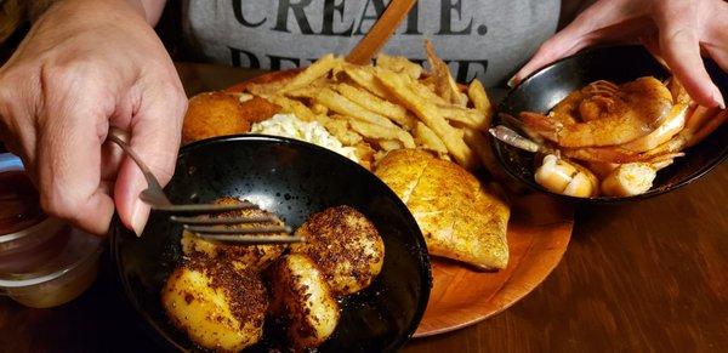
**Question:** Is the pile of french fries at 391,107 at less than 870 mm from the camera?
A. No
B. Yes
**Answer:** B. Yes

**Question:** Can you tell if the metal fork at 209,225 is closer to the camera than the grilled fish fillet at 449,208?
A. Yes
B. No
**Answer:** A. Yes

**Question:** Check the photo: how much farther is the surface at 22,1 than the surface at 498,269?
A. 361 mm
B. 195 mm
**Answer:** B. 195 mm

